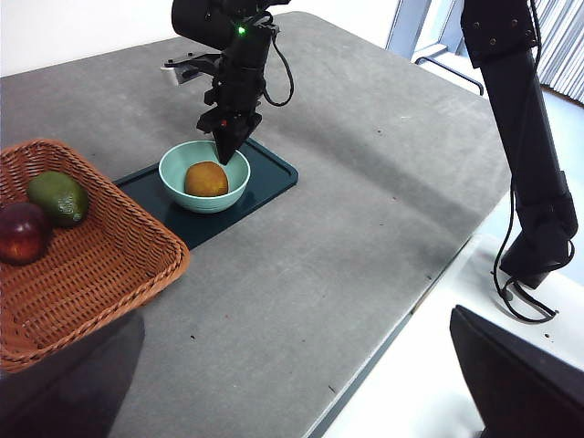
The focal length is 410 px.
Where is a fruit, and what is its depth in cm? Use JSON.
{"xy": [205, 180], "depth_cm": 56.3}
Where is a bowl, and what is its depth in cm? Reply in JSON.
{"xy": [174, 178], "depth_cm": 59.3}
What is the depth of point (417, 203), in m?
0.681
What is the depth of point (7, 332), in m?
0.403
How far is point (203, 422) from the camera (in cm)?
39.3
